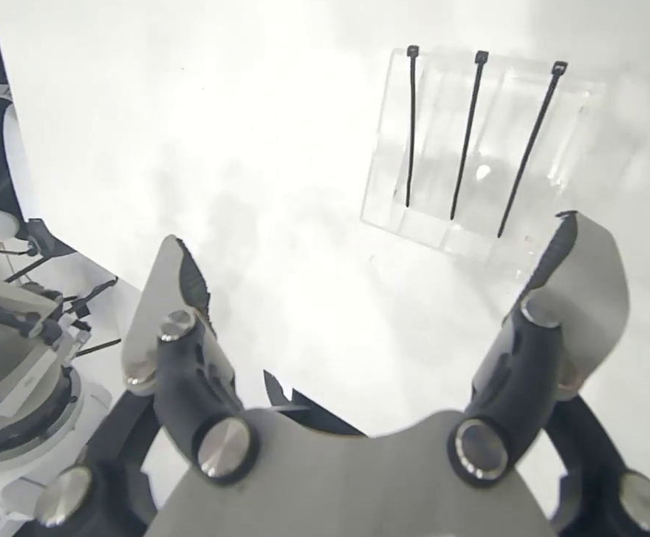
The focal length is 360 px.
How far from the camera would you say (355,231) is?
243 millimetres

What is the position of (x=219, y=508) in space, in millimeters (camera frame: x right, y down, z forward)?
(-16, 37, 60)

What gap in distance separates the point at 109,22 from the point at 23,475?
384 millimetres

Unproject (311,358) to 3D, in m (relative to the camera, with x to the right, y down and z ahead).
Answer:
(-0.008, 0.080, 0.330)

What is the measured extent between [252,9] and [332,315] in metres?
0.235

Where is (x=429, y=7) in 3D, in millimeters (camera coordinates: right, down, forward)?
(56, -138, 155)

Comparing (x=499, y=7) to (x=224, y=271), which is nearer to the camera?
(x=499, y=7)

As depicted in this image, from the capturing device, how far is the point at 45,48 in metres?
0.378

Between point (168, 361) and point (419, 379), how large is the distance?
22.3cm

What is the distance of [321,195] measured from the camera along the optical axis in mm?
248

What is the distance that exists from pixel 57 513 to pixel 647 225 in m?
0.227

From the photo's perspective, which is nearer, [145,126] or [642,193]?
[642,193]

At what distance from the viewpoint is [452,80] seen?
6.50 inches

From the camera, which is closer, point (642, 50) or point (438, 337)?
point (642, 50)

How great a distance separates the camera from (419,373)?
0.865 feet

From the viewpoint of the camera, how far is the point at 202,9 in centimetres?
23.7

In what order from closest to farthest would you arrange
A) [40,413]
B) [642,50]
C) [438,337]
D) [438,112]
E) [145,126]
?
[642,50] → [438,112] → [438,337] → [40,413] → [145,126]

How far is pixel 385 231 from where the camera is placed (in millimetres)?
230

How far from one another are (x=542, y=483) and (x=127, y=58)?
48.5 cm

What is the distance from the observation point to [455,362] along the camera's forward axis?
241 millimetres

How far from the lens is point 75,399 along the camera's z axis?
31.6 cm

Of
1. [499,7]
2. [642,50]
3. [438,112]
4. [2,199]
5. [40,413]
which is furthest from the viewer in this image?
[2,199]

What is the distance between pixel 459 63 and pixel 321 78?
89mm
